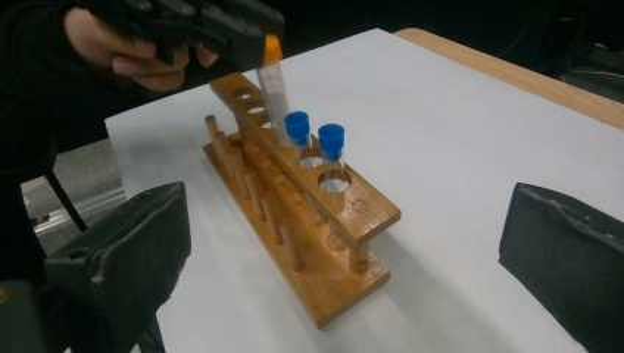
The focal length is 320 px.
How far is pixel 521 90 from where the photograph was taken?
0.433 metres

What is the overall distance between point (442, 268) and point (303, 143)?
0.497 ft

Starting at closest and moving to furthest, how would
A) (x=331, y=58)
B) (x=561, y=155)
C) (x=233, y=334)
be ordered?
(x=233, y=334), (x=561, y=155), (x=331, y=58)

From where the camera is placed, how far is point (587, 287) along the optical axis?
0.207 ft

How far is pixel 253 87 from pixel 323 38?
1121 millimetres

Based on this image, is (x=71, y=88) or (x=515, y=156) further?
(x=515, y=156)

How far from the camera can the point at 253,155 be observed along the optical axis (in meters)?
0.348

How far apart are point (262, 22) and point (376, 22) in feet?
4.682

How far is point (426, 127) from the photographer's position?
0.390 meters

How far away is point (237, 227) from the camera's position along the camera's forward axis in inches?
11.88

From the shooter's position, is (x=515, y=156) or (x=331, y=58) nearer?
(x=515, y=156)

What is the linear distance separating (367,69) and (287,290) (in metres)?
0.376

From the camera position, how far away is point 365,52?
0.551 metres

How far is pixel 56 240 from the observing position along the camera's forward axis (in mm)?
1086

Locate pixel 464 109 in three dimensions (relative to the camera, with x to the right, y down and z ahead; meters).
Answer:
(0.196, -0.086, 0.410)

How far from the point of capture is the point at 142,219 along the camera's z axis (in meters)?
0.069

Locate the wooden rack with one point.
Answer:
[309,214]

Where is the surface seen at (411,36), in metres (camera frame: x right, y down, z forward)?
(0.197, -0.278, 0.631)
